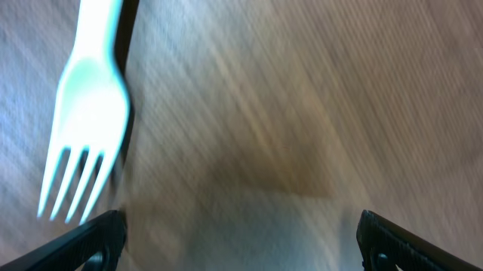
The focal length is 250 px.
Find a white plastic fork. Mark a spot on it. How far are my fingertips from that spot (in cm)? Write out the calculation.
Where the fingertips would meet: pixel (239, 222), depth: about 9.5 cm
White plastic fork: pixel (91, 113), depth: about 9.3 cm
Ahead = object depth - fingertip depth = 9.3 - 9.5 = -0.2 cm
Right of the fingertips: about -5.7 cm
Down from the fingertips: about -4.3 cm
Distance = sqrt(ahead^2 + right^2 + down^2) = sqrt((-0.2)^2 + (-5.7)^2 + (-4.3)^2) = 7.1 cm
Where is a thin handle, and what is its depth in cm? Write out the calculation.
Pixel: (99, 11)
Edges: (78, 24), (116, 29)
Size in the image = sqrt((116 - 78)^2 + (29 - 24)^2) = 38 px
True size: about 1.3 cm
Depth = focal length * true size / size in the image = 250 * 1.3 / 38 = 8.6 cm
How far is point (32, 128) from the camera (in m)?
0.092
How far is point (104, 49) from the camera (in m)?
0.090
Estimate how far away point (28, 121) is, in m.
0.091
